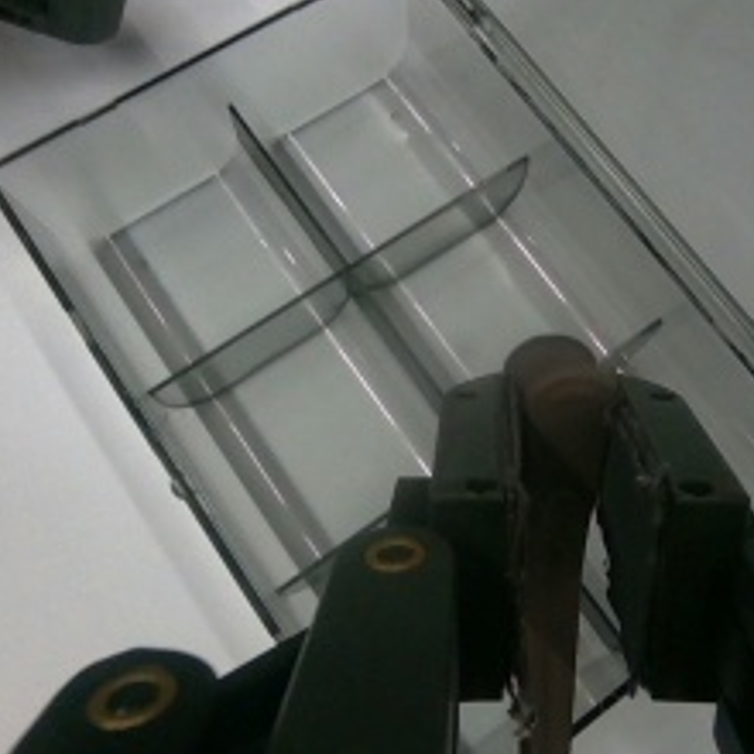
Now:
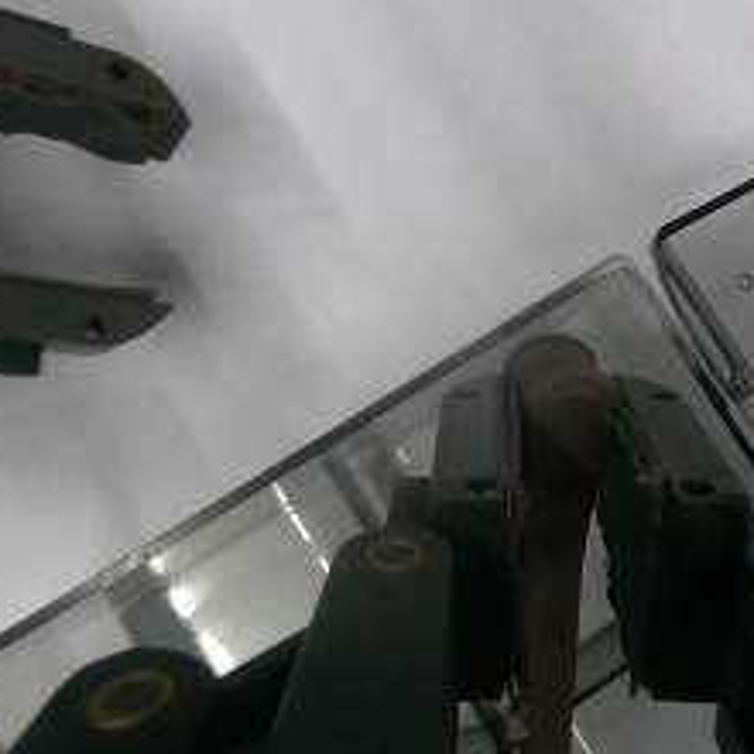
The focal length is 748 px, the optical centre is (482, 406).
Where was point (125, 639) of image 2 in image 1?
[96, 267]
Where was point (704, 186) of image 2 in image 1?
out of view
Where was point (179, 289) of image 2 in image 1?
[139, 55]
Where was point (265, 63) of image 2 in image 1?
out of view
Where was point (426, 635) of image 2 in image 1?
on the gripper
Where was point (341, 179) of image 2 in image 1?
out of view
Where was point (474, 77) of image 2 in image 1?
out of view
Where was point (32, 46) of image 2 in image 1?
out of view
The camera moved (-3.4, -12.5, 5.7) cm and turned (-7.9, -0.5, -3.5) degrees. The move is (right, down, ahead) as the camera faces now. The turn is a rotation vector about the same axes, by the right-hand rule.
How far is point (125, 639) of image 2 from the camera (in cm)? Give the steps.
Same point in image 1: (96, 267)
Lens distortion: small
Corrected for the turn = (96, 267) rotated by (7.9, 0.5, 3.5) degrees = (102, 133)
Shift in y = 133 − 639 = -506 px
Pixels from centre = 133 − 406 = -273 px
Depth = (focal length × move down − pixels from centre × move ahead) ÷ shift = (748 × (-12.5) − (-273) × 5.7) ÷ (-506) = (-9350 − (-1556.1)) ÷ (-506) = -7793.9 ÷ (-506) = 15.4 cm
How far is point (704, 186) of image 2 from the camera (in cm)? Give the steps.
Same point in image 1: out of view, so can't triangulate
Estimated depth ≈ 17.2 cm
